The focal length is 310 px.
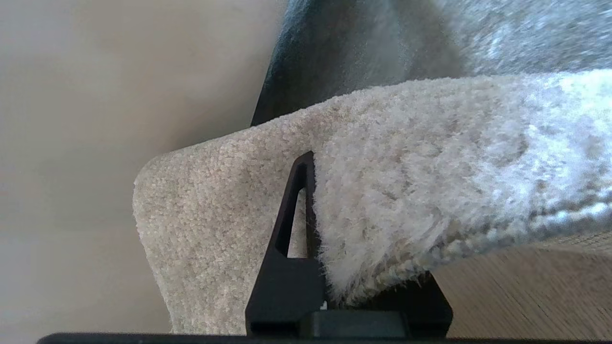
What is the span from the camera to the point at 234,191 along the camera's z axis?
0.556ft

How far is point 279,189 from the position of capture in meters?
0.157

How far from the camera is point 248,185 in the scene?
0.165m

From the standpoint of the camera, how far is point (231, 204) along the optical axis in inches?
6.75

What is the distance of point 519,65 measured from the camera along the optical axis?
344mm

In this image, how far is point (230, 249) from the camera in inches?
6.66

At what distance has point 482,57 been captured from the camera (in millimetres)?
369

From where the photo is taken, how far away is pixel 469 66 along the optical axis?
383mm
